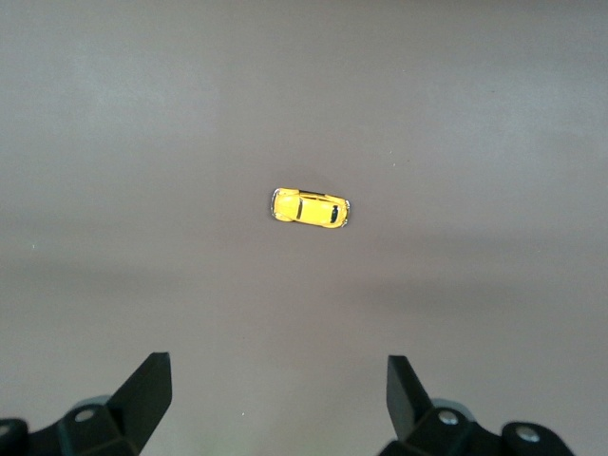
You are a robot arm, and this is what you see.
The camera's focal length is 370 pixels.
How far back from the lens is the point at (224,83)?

0.511 metres

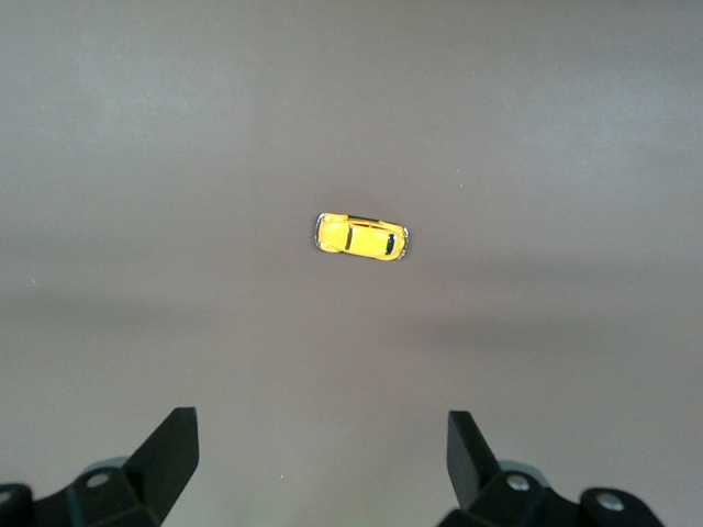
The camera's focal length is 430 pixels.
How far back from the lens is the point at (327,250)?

0.521 metres

